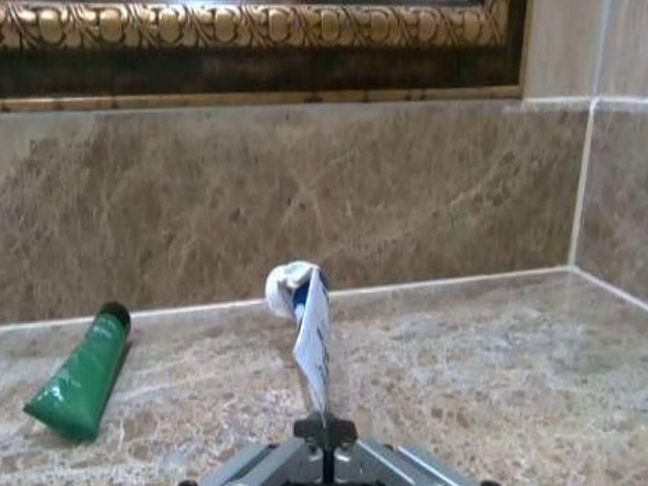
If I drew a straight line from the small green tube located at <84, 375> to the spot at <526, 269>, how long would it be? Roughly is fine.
40 cm.
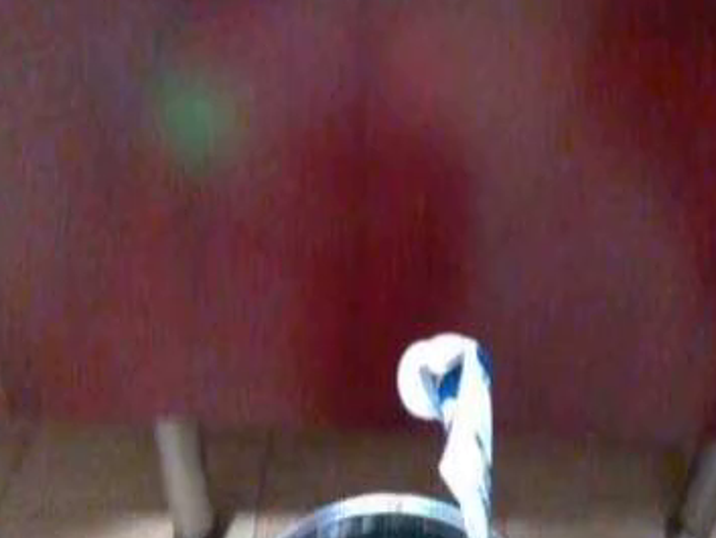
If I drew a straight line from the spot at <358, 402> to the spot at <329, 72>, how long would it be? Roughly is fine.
23 cm.
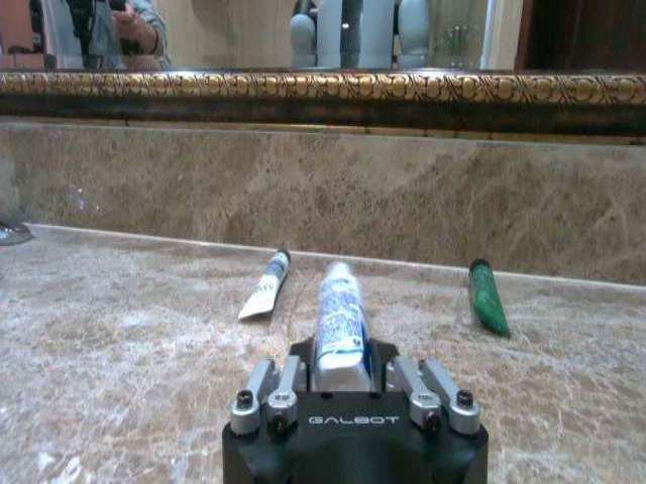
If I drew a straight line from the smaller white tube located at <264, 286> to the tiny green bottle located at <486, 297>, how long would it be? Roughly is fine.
21 cm.
